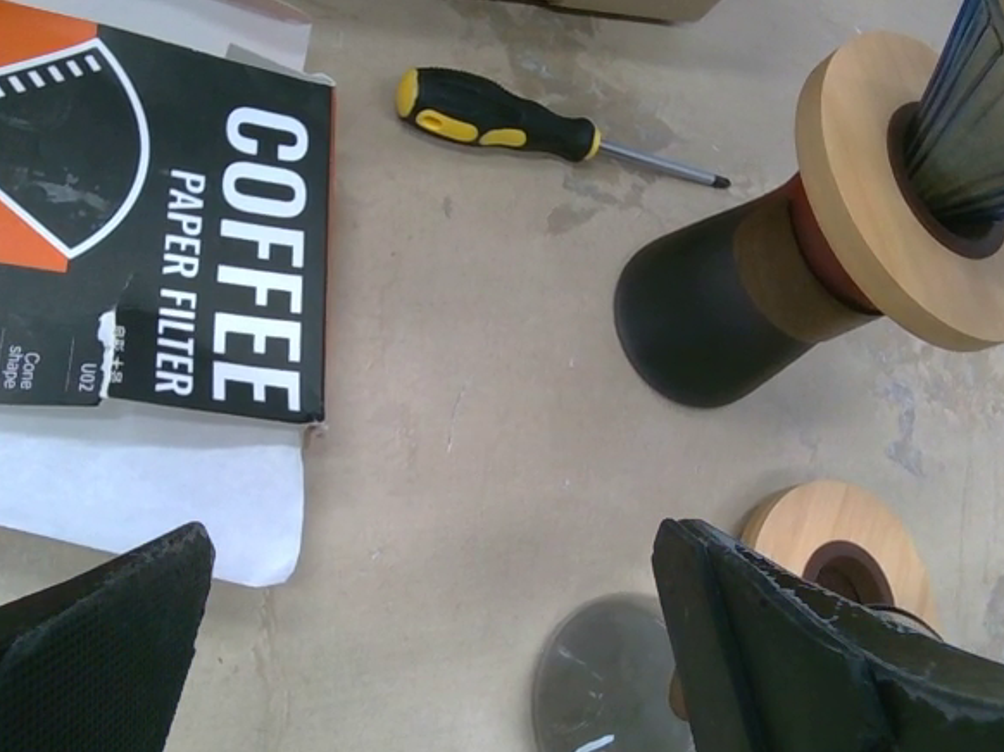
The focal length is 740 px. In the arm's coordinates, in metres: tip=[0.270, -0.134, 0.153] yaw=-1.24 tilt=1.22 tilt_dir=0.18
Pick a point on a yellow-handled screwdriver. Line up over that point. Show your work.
Yellow-handled screwdriver: at (456, 106)
Going straight down, the gripper lands at: (308, 597)
Offset right in the picture ~ 0.040 m
Offset up in the picture ~ 0.209 m
Picture right, in the arm's axes = (cos(yaw), sin(yaw)) = (cos(-1.24), sin(-1.24)) = (0.325, -0.946)
Picture up, in the arm's axes = (-sin(yaw), cos(yaw)) = (0.946, 0.325)
Move = offset right * picture right + offset up * picture up = 0.040 * (0.325, -0.946) + 0.209 * (0.946, 0.325) = (0.211, 0.030) m
New position = tip + move = (0.270, -0.134) + (0.211, 0.030) = (0.481, -0.104) m
Length of the move = sqrt(0.211**2 + 0.030**2) = 0.213 m
Already lined up (within 0.02 m)? 0.213 >= 0.02, so no
